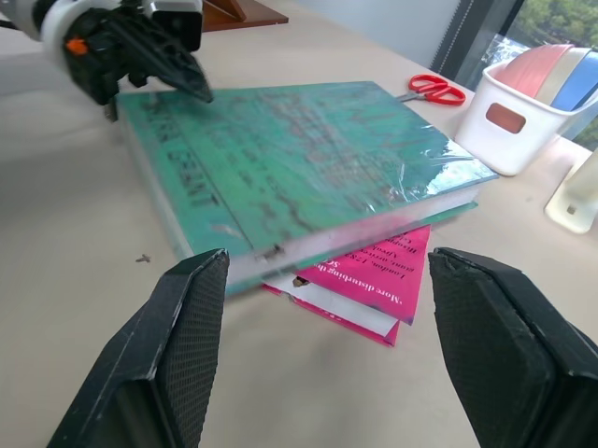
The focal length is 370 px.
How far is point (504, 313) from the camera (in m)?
0.066
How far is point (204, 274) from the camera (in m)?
0.082
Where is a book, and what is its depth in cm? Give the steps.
Location: (364, 289)
Endpoints: (346, 255), (376, 341)
Size in the image = sqrt((376 - 346)**2 + (341 - 255)**2) = 91 px
True size ~ 5.6 cm
Depth = focal length * true size / size in the image = 370 * 5.6 / 91 = 22.8 cm
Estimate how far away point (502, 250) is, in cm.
30.9
